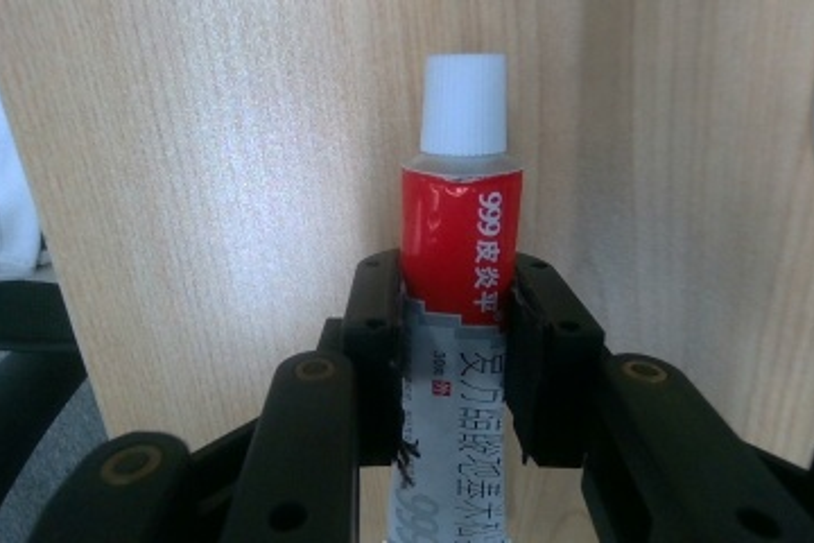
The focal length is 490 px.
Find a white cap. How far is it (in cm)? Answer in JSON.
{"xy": [464, 100], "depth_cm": 7.8}
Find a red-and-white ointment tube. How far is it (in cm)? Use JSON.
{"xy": [464, 175], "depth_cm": 7.8}
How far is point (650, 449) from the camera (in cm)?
5.6
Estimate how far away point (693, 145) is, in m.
0.109
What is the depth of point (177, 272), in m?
0.118
